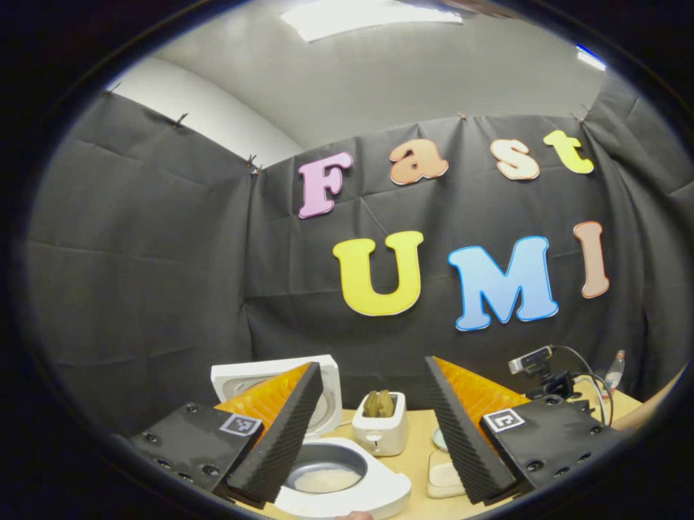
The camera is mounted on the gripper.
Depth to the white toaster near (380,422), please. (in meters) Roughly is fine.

0.45m

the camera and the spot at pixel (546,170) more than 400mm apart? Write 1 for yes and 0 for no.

1

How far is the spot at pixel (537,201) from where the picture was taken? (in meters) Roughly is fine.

0.61m

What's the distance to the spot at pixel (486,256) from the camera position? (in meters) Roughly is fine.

0.68m

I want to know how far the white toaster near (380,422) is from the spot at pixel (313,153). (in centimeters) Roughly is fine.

135cm

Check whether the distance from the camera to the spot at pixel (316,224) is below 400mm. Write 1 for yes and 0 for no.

0

